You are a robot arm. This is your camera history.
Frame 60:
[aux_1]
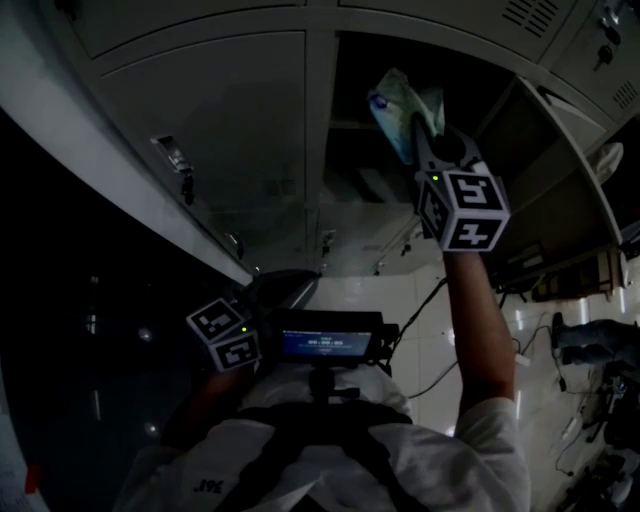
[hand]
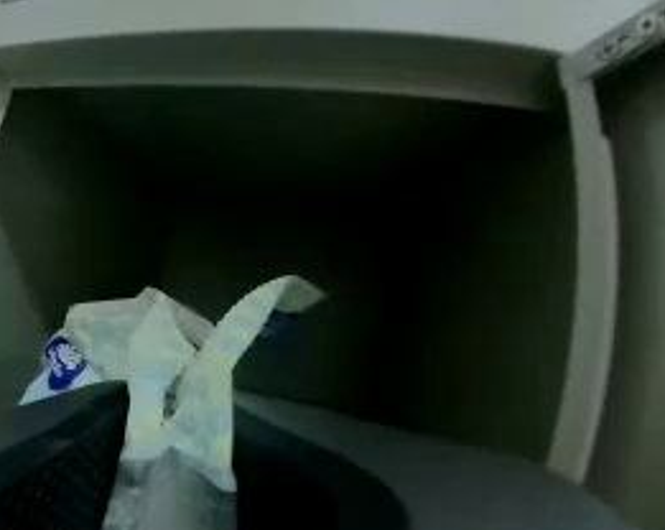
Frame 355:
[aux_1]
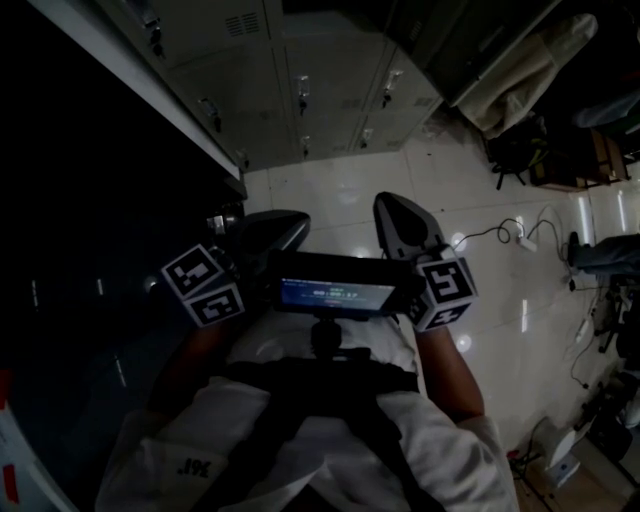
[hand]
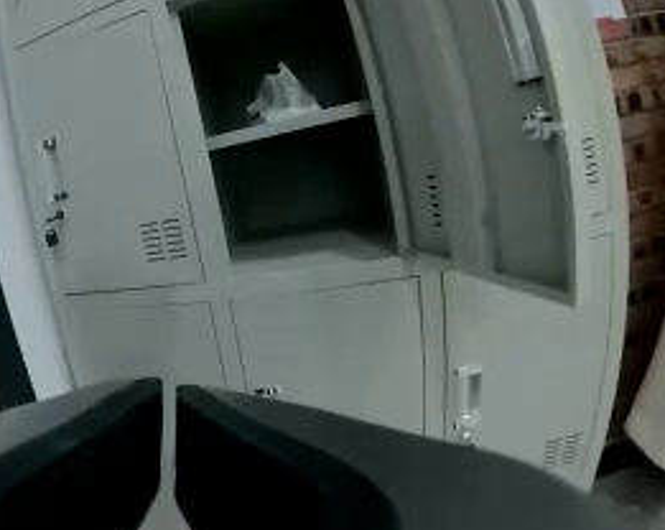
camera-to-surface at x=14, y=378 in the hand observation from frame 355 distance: 18.1 inches
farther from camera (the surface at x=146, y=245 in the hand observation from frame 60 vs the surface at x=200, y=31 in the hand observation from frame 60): the surface at x=146, y=245 in the hand observation from frame 60
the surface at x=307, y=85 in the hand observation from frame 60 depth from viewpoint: 5.3 inches
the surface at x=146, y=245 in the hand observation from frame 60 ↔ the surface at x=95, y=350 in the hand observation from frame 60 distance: 12.4 inches
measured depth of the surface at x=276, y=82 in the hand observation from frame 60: 5.3 inches
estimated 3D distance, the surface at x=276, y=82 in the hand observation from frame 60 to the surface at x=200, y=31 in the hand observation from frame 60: 1.3 inches
